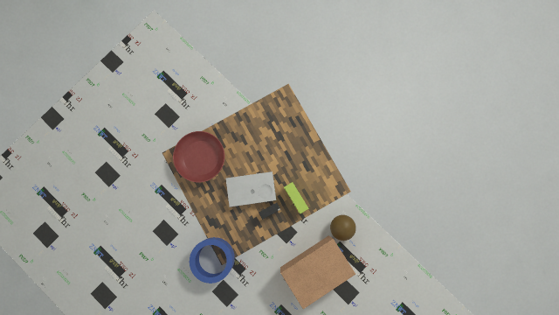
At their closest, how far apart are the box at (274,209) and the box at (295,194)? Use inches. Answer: 1.3
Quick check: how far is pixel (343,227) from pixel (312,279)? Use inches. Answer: 5.5
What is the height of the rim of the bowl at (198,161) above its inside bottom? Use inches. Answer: 1.1
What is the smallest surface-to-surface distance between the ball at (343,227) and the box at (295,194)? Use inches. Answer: 2.6
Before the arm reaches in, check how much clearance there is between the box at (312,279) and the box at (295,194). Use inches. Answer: 3.4
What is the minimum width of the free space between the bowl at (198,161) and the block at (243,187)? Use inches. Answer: 0.8
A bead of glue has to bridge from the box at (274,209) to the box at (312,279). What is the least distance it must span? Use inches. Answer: 4.8
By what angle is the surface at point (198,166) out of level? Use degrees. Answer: 0
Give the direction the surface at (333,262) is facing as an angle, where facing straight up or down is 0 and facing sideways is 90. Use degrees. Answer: 0
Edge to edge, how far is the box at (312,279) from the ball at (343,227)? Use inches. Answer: 0.3
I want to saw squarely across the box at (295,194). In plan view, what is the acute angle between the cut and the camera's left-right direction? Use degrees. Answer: 33
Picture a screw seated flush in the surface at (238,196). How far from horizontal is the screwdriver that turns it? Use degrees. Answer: 90
